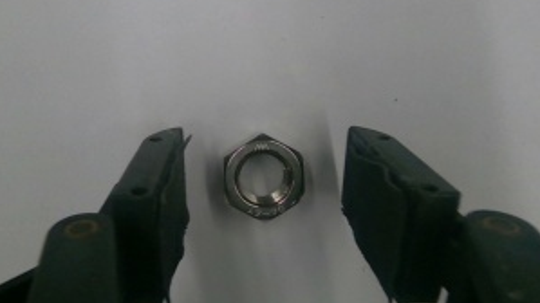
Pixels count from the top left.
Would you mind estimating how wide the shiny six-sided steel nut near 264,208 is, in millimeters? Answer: ~22 mm
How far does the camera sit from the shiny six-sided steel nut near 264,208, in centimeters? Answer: ~10.7 cm
